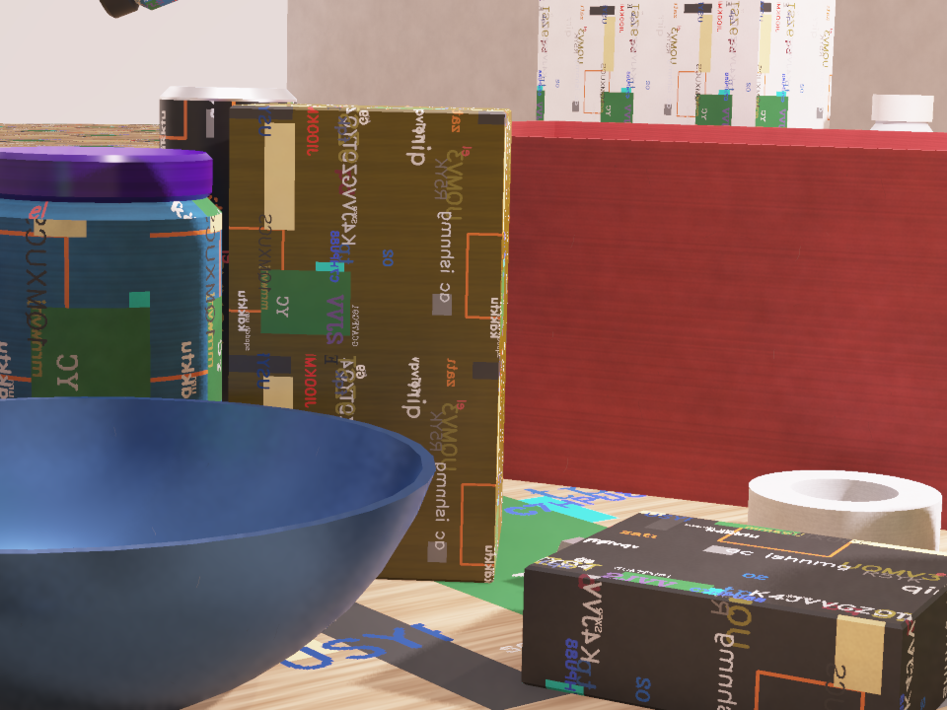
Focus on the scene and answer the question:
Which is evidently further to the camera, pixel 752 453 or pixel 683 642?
pixel 752 453

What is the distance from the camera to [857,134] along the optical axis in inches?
34.48

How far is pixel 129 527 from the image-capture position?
1.595ft

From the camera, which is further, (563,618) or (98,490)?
(98,490)

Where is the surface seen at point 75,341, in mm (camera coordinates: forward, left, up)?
(577, 125, 4)

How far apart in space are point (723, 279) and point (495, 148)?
139 mm

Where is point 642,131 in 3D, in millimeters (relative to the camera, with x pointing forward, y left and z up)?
(920, -85, 112)

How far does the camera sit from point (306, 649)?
44.8cm

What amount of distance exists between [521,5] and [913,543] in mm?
4473

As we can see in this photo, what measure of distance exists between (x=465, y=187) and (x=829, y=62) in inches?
20.19

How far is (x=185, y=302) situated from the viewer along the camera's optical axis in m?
0.59

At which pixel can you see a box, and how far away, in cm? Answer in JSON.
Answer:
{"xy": [382, 295], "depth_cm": 50.1}

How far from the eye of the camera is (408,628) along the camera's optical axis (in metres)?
0.47

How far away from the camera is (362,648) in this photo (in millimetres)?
450

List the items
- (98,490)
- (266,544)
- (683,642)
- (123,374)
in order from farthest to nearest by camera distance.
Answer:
(123,374) → (98,490) → (683,642) → (266,544)

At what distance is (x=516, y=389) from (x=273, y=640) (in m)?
0.27

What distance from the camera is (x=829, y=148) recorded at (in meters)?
0.59

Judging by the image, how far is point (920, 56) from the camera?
3.87 metres
